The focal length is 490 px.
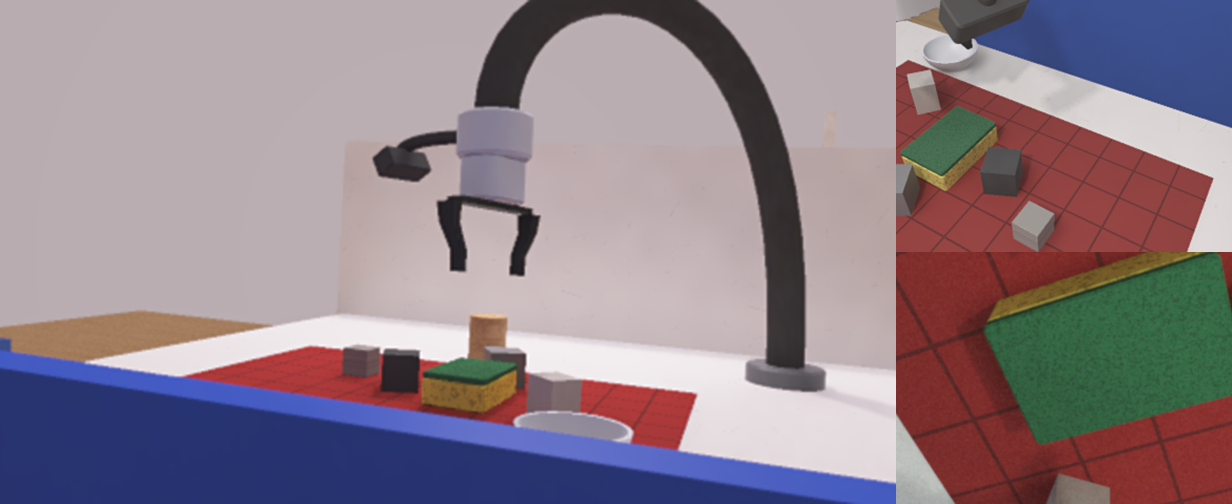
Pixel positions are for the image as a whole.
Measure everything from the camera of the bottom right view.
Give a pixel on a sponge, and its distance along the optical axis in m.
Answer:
[1119,342], 0.199 m

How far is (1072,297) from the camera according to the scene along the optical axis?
0.194 metres

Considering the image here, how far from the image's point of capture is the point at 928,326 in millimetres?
236

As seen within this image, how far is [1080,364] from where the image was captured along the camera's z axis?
20.5 centimetres

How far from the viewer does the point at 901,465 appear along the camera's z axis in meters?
0.281

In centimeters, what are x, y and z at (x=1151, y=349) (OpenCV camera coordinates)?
(3.6, -1.1, 20.0)

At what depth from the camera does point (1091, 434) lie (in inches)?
10.24

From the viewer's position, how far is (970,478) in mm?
280

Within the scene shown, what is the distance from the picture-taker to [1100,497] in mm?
268

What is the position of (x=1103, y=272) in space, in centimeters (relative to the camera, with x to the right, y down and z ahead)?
(1.7, -4.3, 20.7)

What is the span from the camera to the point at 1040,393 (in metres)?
0.213
